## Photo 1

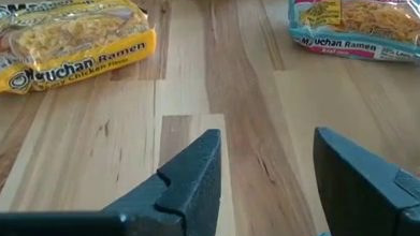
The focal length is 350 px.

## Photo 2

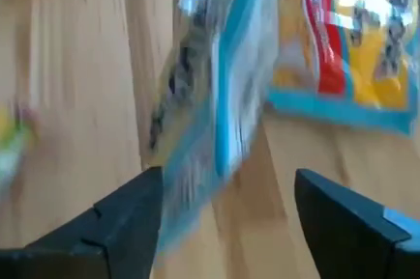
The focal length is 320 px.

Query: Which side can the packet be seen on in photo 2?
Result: Right
